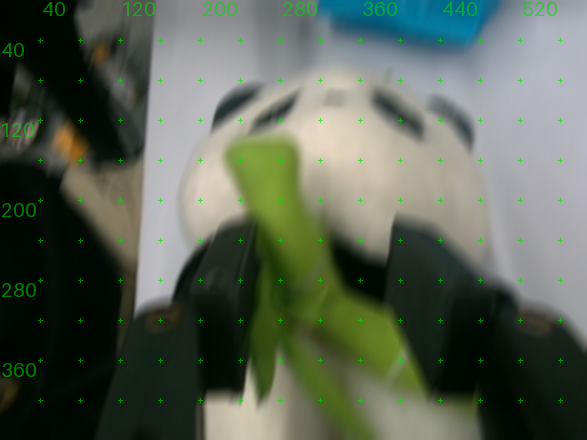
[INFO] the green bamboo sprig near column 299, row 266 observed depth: 11 cm
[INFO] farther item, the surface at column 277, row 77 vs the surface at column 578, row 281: the surface at column 277, row 77
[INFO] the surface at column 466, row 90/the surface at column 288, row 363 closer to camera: the surface at column 288, row 363
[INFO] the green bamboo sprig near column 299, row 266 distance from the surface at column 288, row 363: 3 cm
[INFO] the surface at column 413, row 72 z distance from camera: 29 cm
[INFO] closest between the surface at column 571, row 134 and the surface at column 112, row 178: the surface at column 571, row 134
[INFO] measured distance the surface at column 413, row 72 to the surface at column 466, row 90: 4 cm
